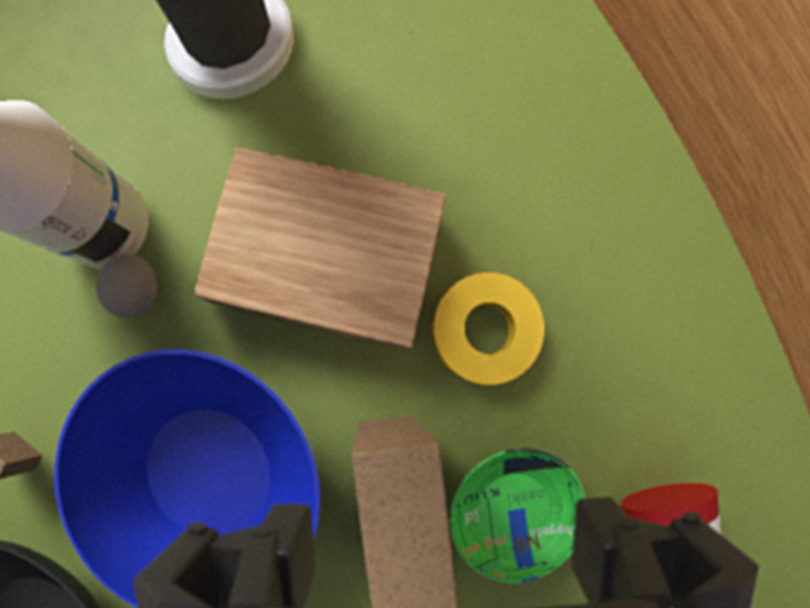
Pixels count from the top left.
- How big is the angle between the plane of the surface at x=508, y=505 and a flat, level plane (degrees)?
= 0
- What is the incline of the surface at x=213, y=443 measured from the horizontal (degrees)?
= 0
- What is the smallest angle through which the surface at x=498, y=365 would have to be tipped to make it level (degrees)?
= 0
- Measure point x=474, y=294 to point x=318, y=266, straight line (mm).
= 96
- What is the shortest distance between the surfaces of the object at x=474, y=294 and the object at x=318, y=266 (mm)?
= 11
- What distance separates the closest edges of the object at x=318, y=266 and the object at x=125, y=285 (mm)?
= 33
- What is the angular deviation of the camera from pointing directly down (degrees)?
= 7
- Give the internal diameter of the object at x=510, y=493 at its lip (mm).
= 83
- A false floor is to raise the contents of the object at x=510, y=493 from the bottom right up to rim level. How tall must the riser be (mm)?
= 17
